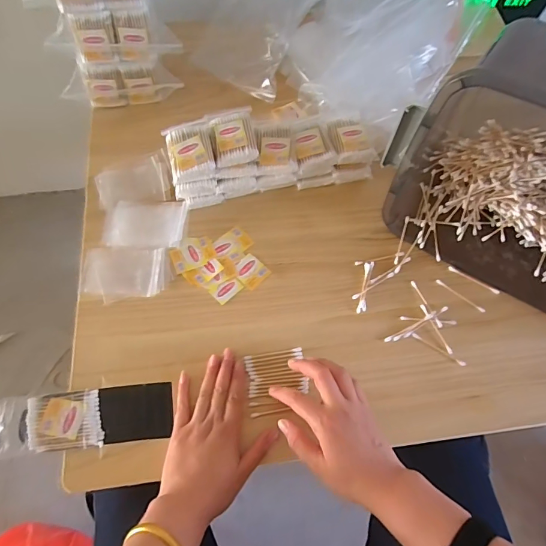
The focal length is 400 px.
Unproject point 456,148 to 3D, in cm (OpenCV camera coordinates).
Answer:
(26.9, -18.3, 59.5)

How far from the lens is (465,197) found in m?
0.563

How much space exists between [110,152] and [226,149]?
0.843ft

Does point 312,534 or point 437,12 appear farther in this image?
point 312,534

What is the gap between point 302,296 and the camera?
1.758ft

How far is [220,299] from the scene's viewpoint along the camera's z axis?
0.528m

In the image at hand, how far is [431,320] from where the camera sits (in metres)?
0.517

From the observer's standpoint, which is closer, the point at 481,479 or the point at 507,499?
the point at 481,479

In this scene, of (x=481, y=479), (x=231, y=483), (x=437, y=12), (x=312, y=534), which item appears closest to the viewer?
(x=231, y=483)

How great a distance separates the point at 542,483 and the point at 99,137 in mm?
1157

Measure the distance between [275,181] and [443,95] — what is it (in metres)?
0.233

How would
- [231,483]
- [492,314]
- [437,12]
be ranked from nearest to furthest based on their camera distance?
1. [231,483]
2. [492,314]
3. [437,12]

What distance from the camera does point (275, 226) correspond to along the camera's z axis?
1.910 ft

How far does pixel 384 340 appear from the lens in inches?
19.90

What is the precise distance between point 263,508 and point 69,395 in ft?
1.832

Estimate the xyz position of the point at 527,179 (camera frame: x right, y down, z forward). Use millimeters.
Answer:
(336, -124, 536)

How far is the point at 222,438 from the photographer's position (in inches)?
17.07

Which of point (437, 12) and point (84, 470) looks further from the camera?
point (437, 12)

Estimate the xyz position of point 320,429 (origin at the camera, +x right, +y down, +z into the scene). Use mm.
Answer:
(48, 156, 403)

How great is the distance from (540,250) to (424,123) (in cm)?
27.4

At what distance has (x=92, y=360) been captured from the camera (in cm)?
48.7

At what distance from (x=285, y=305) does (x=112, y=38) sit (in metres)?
0.448

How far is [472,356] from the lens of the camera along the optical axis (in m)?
0.506
